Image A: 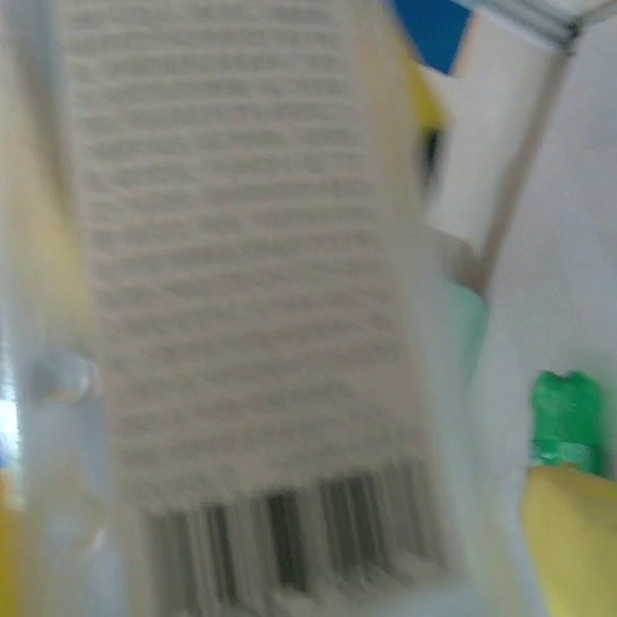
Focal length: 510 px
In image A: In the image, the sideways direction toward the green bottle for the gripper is right.
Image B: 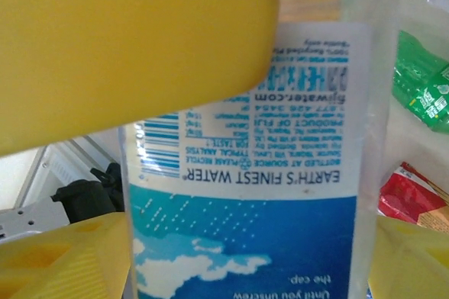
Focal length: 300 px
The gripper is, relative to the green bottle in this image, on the left.
